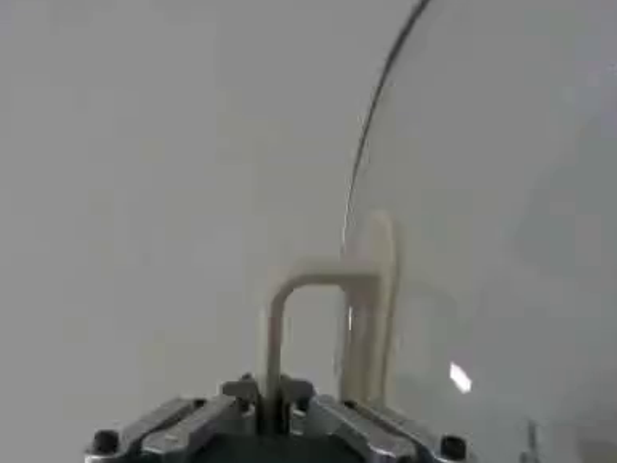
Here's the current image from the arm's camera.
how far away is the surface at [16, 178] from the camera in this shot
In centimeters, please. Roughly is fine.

About 67 cm

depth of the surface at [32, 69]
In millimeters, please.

About 601 mm

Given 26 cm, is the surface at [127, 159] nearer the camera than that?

No

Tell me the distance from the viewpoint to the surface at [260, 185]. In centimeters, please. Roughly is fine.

About 58 cm

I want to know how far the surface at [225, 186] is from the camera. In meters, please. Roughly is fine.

About 0.59 m

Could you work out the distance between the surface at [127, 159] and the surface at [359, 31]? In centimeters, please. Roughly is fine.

About 30 cm

